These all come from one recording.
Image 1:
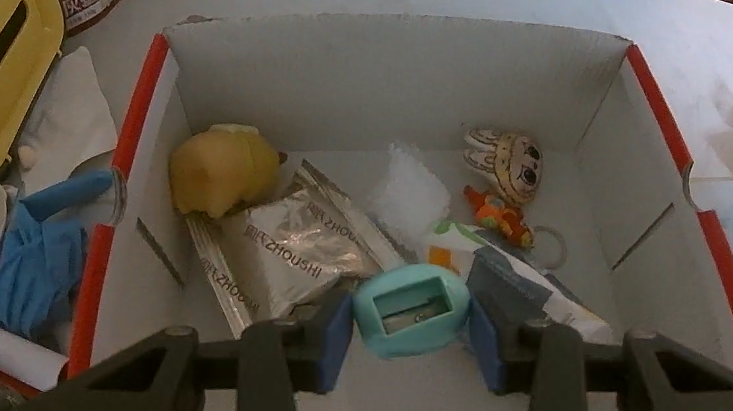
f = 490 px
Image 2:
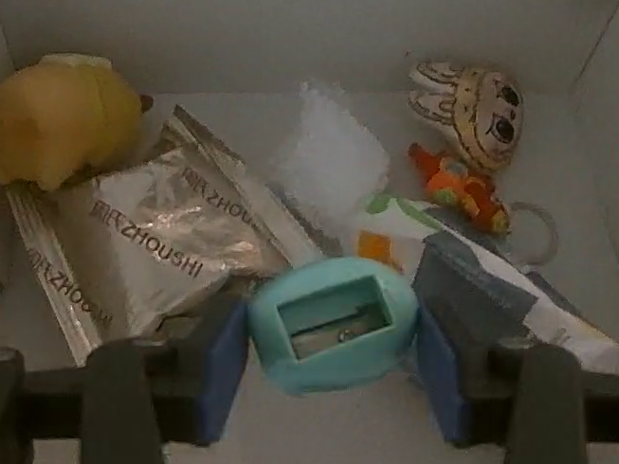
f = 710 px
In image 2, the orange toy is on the right.
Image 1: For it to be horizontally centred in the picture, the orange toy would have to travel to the left.
